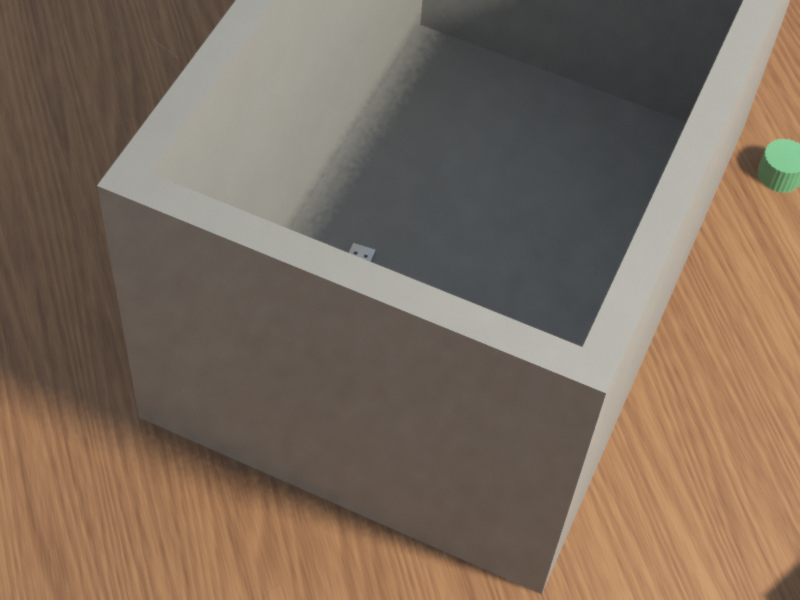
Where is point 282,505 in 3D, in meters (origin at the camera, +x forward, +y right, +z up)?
(0.671, -0.052, -0.092)

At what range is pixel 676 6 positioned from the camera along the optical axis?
75.1 cm

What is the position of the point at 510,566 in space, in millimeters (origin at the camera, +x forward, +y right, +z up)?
(646, 47, -114)

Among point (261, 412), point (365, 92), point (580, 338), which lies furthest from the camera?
point (365, 92)

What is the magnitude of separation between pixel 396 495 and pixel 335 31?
219 mm

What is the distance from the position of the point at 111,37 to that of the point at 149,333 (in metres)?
0.262

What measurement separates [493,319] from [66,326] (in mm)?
270

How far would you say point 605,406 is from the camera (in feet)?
1.787

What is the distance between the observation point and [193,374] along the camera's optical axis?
63.6 cm

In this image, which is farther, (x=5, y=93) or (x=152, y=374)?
(x=5, y=93)

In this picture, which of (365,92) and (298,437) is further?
(365,92)

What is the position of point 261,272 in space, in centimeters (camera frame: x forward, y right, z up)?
(55.0, -5.1, 1.0)

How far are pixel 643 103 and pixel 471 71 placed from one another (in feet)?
0.311

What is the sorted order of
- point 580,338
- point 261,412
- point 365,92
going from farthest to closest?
point 365,92, point 580,338, point 261,412

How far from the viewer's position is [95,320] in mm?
721

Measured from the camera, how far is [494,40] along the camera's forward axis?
824mm

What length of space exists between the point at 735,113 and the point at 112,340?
1.003ft

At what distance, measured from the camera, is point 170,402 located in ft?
2.186

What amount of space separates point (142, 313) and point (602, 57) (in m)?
0.313

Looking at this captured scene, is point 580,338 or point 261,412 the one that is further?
point 580,338

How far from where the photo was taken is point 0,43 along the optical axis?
81.9 cm

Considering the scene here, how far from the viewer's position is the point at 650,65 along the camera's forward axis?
2.588 feet

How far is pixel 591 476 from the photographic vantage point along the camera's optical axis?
674 millimetres
